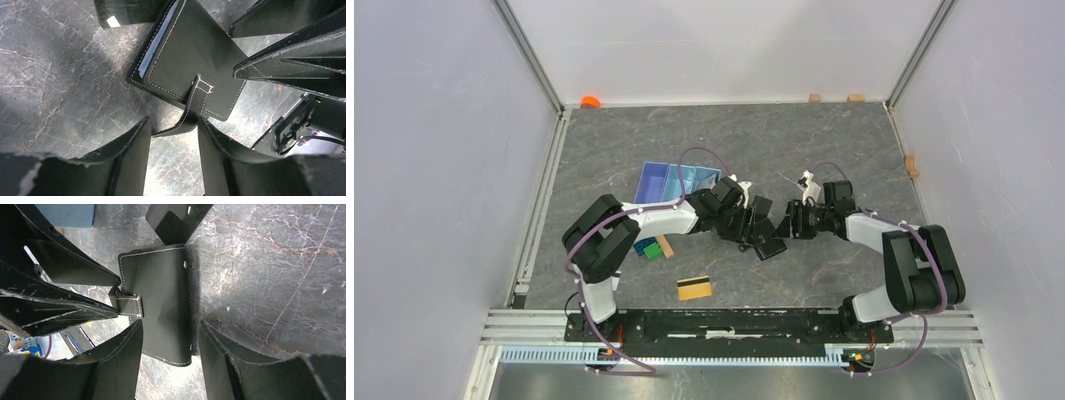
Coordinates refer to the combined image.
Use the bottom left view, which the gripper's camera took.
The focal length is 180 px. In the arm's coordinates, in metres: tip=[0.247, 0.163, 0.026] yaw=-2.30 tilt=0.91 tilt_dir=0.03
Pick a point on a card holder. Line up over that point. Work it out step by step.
Card holder: at (159, 298)
Going straight down, the gripper lands at: (172, 321)
Error right in the picture: about -0.015 m
Error up in the picture: about 0.018 m
Picture right, in the arm's axes = (cos(yaw), sin(yaw)) = (cos(-2.30), sin(-2.30)) = (-0.666, -0.746)
Picture up, in the arm's axes = (-sin(yaw), cos(yaw)) = (0.746, -0.666)
Move = error right * picture right + error up * picture up = -0.015 * (-0.666, -0.746) + 0.018 * (0.746, -0.666) = (0.023, -0.001) m
New position = tip + move = (0.247, 0.163) + (0.023, -0.001) = (0.270, 0.162) m
Distance to move = sqrt(0.023^2 + (-0.001)^2) = 0.023 m
Lined up to begin with (within 0.02 m)? 0.023 >= 0.02, so no
